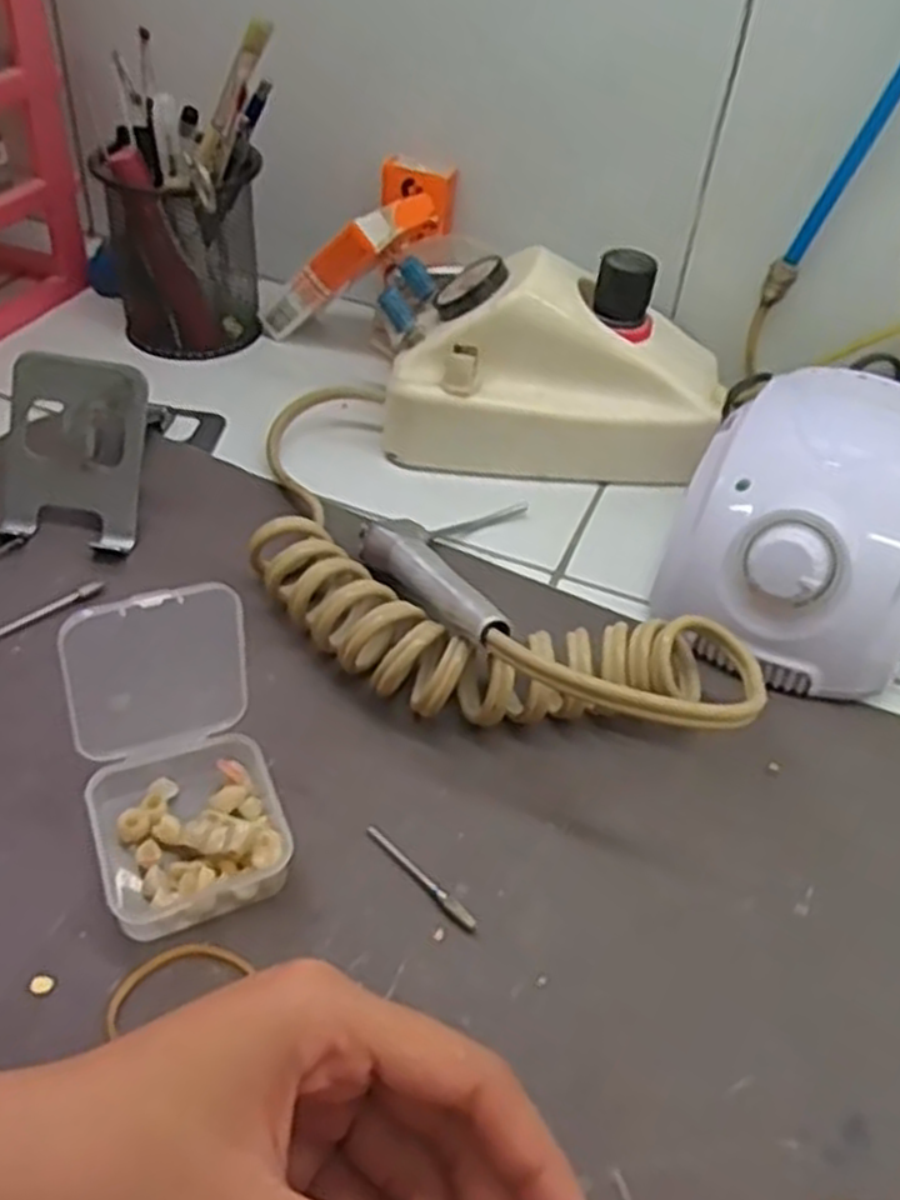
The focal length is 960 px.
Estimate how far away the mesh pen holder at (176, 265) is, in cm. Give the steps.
Edge pixels: (246, 144), (246, 345)
Actual size ≈ 11.3 cm
Size in pixels = 345 − 144 = 201 px
Depth = focal length × actual size ÷ size in pixels = 960 × 11.3 ÷ 201 = 54.0 cm
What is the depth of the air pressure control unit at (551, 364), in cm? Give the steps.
Edge pixels: (385, 386), (723, 386)
Actual size ≈ 17.0 cm
Size in pixels = 723 − 385 = 338 px
Depth = focal length × actual size ÷ size in pixels = 960 × 17.0 ÷ 338 = 48.3 cm
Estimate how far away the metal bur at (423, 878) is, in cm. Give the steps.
Edge pixels: (369, 826), (476, 932)
Actual size ≈ 4.8 cm
Size in pixels = √((476 − 369)² + (932 − 826)²) = 151 px
Depth = focal length × actual size ÷ size in pixels = 960 × 4.8 ÷ 151 = 30.5 cm
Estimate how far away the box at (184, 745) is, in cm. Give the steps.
Edge pixels: (139, 595), (209, 920)
Actual size ≈ 10.2 cm
Size in pixels = √((209 − 139)² + (920 − 595)²) = 332 px
Depth = focal length × actual size ÷ size in pixels = 960 × 10.2 ÷ 332 = 29.5 cm
